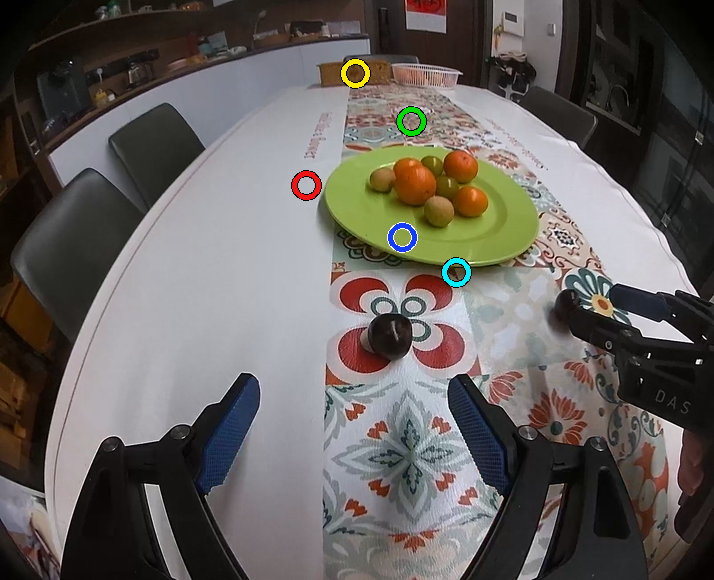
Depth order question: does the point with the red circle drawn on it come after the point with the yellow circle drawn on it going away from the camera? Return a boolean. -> false
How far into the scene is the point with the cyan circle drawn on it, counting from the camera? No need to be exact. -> 21 centimetres
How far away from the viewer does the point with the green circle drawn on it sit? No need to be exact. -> 46 centimetres
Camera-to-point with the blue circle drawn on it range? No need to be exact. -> 22 centimetres
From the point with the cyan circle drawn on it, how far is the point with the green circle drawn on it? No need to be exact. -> 41 centimetres
